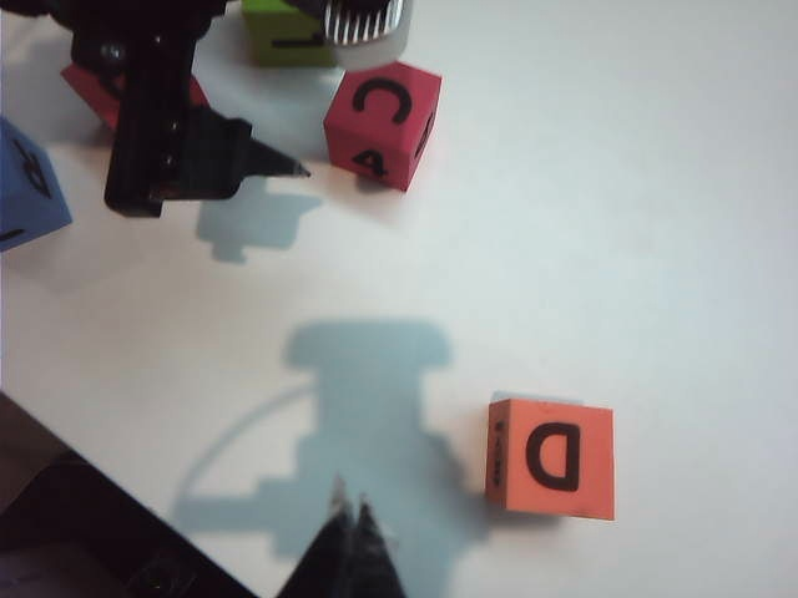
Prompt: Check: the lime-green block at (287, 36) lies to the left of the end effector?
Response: Yes.

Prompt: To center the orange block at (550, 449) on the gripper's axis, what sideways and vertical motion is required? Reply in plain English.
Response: In the gripper frame, pointing the fingers straight at the orange block at (550, 449) calls for a shift of 74 mm right and 119 mm down.

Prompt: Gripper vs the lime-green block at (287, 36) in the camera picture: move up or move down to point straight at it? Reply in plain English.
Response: Up, in its own frame.

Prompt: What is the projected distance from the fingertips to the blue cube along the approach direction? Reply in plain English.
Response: That'd be 217 mm.

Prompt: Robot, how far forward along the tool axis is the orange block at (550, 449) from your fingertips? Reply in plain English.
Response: 130 mm.

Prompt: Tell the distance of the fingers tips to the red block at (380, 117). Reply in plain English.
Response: The fingertips are 248 mm from the red block at (380, 117).

